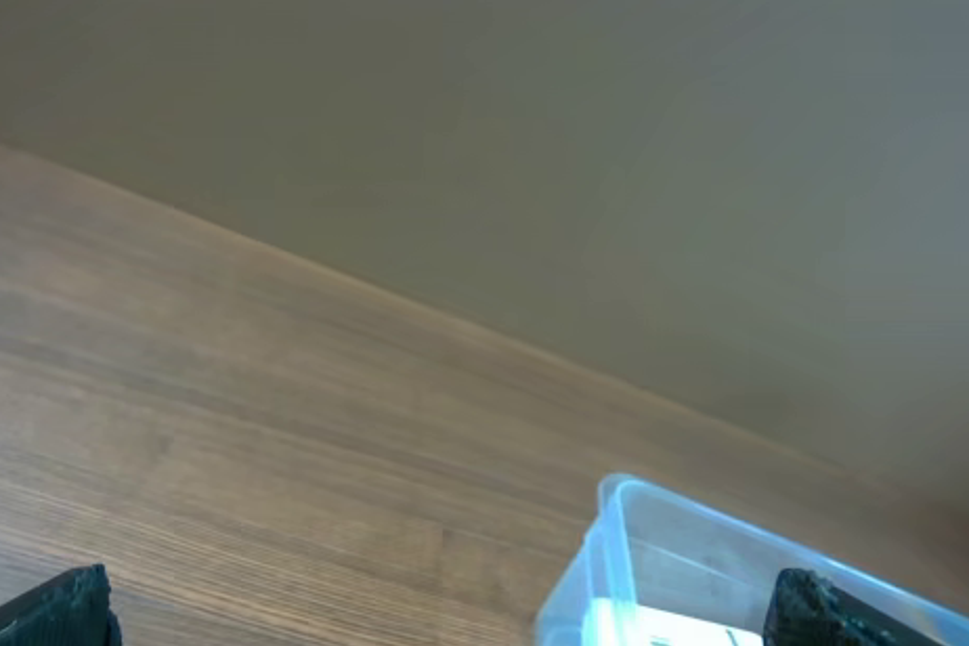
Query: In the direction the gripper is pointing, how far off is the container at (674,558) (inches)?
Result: About 7.4in
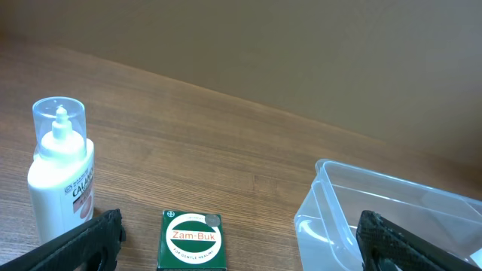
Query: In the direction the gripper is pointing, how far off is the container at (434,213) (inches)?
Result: About 7.5in
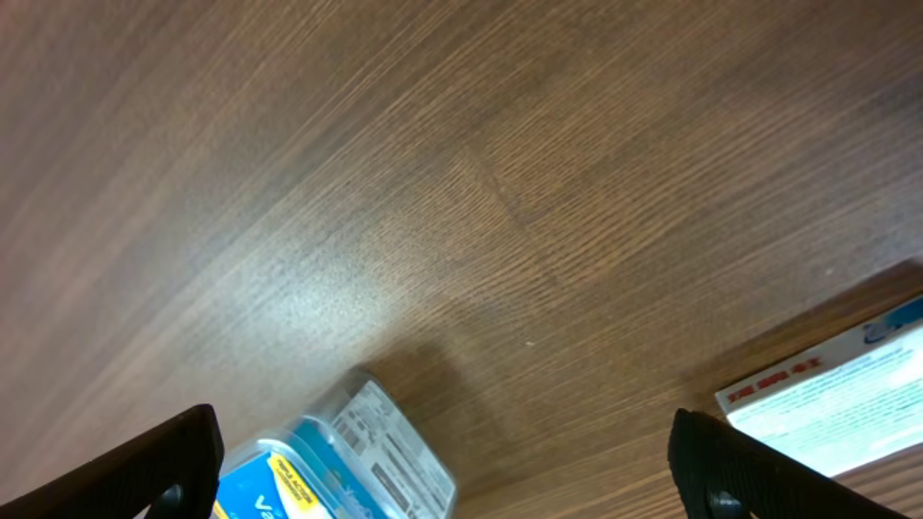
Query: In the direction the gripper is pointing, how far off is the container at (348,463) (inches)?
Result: About 4.1in
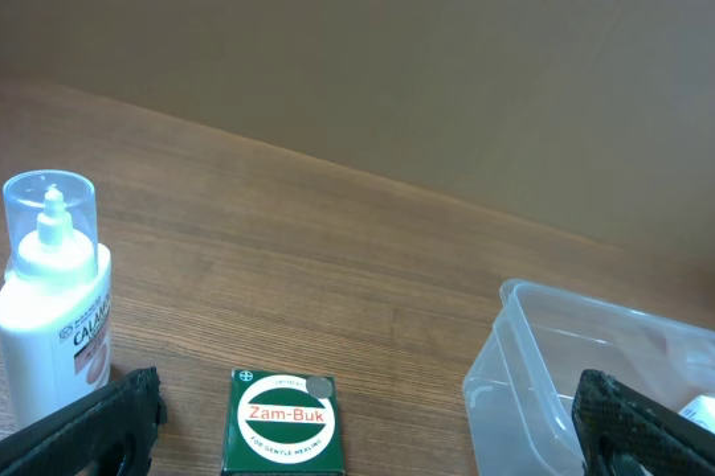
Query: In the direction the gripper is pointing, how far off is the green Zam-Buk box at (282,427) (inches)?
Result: About 3.8in
